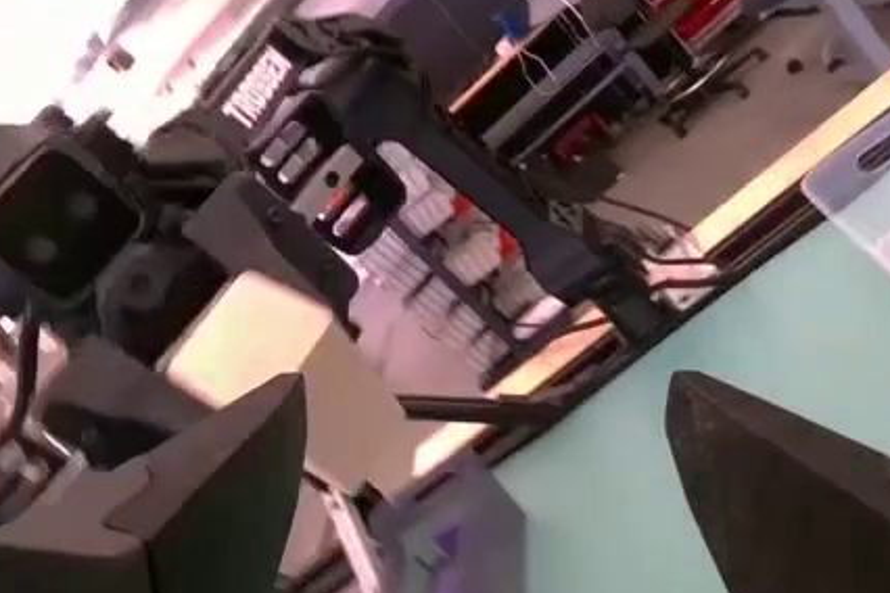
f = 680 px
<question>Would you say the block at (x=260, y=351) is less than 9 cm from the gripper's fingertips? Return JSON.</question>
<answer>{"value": true}</answer>
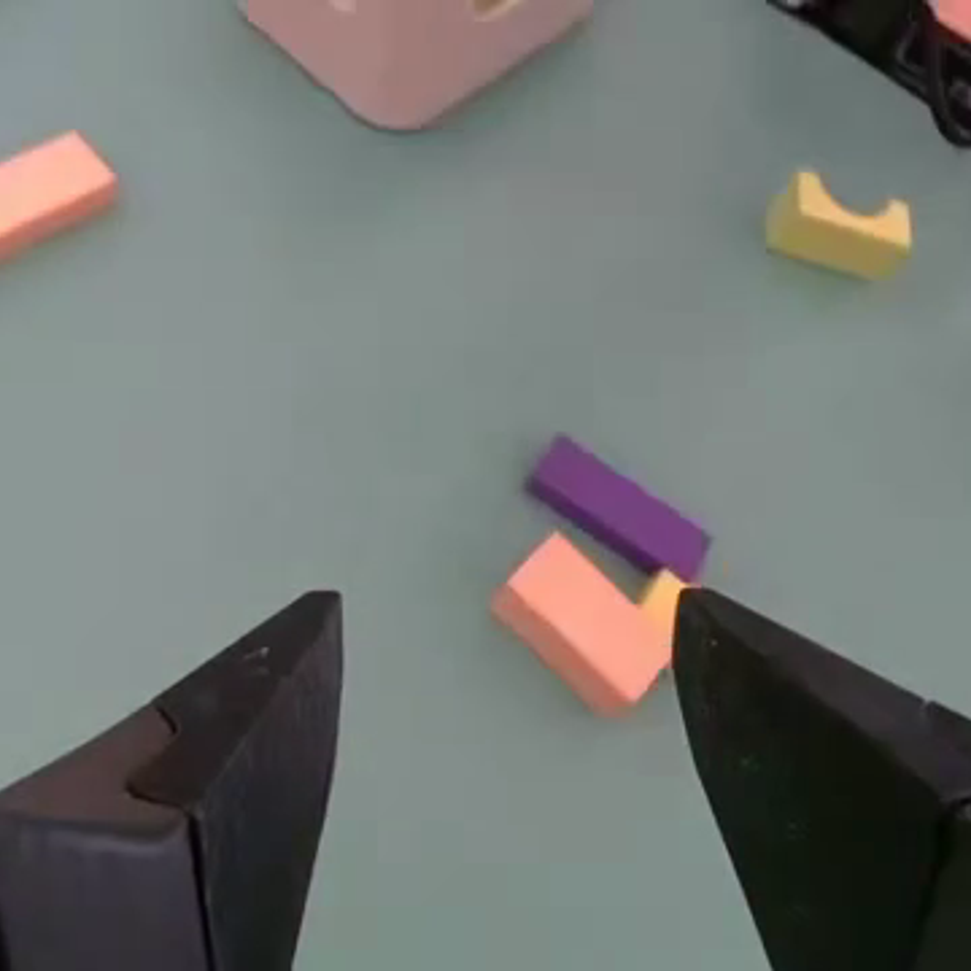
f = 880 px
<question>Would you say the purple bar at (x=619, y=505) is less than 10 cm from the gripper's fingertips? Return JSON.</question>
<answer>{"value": false}</answer>
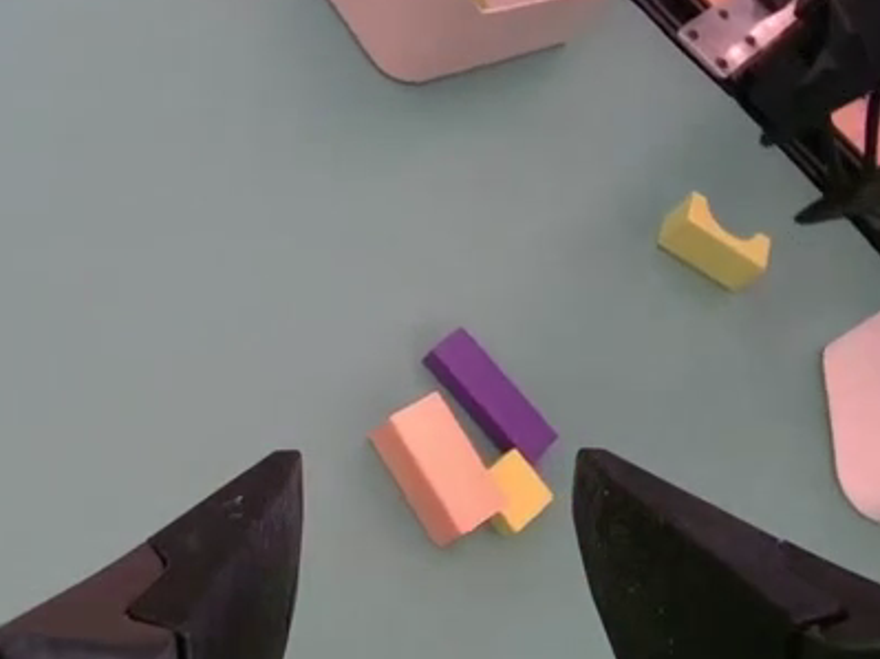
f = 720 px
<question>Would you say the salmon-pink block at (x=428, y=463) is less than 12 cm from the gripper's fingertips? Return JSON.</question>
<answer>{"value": false}</answer>
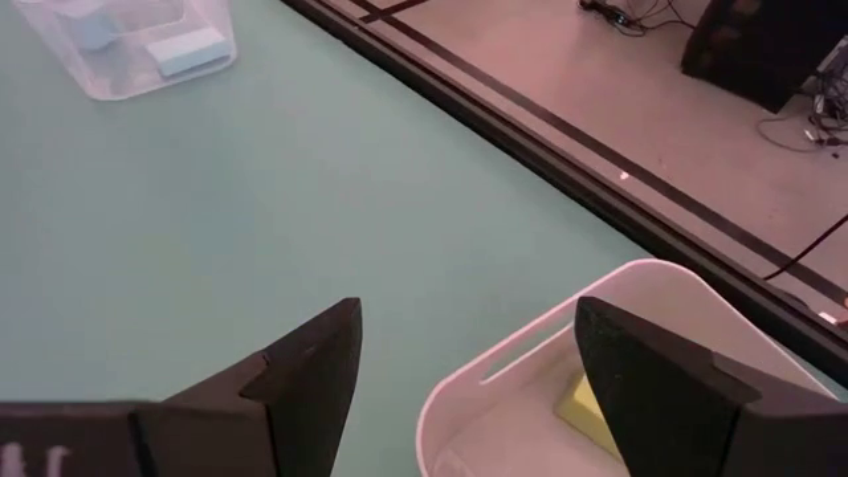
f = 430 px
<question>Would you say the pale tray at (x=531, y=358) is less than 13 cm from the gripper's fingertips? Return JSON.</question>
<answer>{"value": true}</answer>
